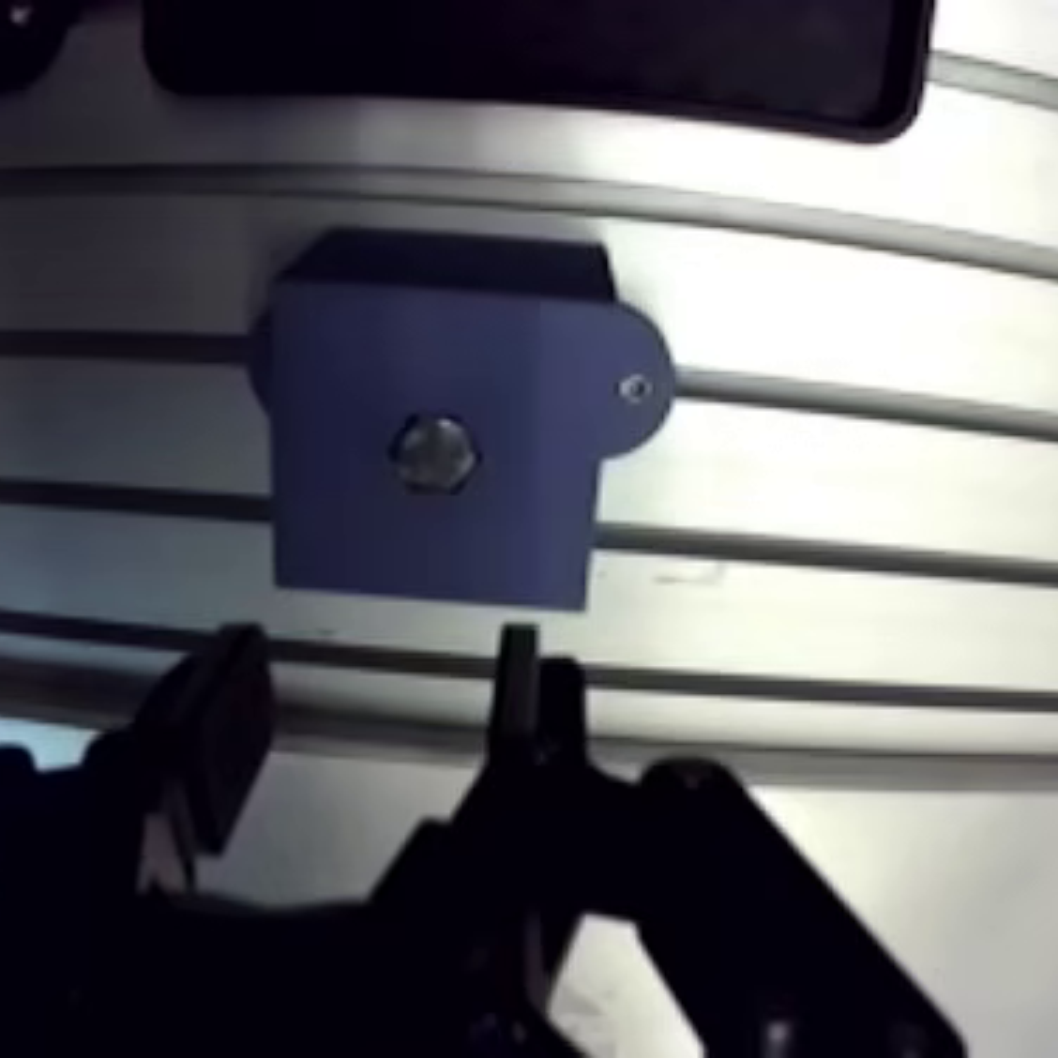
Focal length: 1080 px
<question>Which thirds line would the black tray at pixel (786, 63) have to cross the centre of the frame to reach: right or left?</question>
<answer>left</answer>
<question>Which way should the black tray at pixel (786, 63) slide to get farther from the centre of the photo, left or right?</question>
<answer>right</answer>
